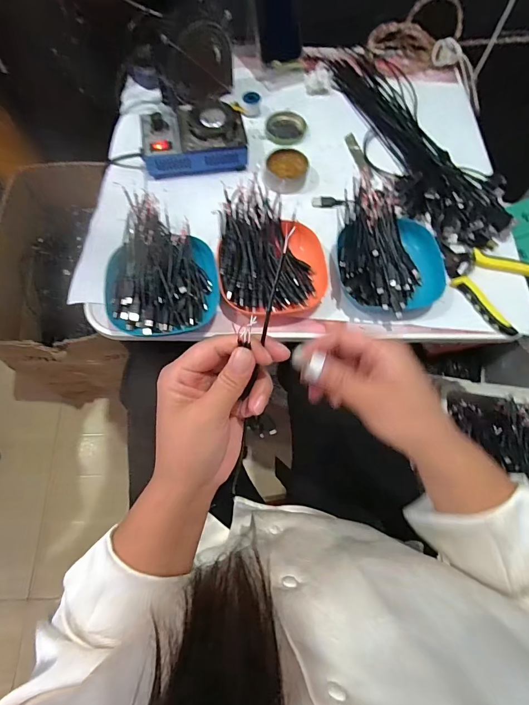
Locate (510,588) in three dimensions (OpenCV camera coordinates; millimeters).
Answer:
(193, 185, 293)

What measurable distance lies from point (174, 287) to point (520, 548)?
428 millimetres

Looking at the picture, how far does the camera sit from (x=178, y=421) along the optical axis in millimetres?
258

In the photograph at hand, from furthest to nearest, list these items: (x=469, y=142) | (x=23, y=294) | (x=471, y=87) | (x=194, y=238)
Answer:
(x=23, y=294) → (x=471, y=87) → (x=469, y=142) → (x=194, y=238)

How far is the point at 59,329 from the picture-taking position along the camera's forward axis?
887 mm

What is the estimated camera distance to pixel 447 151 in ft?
1.95

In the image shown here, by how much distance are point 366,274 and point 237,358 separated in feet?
0.90

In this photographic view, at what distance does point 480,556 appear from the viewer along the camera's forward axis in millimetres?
310

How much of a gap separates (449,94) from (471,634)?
2.503 ft

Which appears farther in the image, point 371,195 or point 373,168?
point 373,168

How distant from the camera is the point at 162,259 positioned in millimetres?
472

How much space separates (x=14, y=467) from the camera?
0.90 m

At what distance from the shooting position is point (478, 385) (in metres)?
0.75

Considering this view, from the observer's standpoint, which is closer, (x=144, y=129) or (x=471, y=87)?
(x=144, y=129)

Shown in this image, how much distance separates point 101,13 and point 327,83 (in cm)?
40.5

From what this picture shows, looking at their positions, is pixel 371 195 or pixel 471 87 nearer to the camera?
pixel 371 195

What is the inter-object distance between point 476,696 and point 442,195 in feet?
1.86

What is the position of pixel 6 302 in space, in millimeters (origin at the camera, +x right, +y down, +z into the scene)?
(-545, -107, 791)

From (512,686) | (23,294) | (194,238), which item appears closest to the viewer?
(512,686)

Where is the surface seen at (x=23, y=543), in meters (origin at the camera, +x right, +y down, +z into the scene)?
(-0.536, 0.426, 0.833)

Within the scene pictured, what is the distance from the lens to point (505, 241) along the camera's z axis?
534 millimetres

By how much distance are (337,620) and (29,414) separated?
93.6 centimetres

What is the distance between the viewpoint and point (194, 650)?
0.720 ft
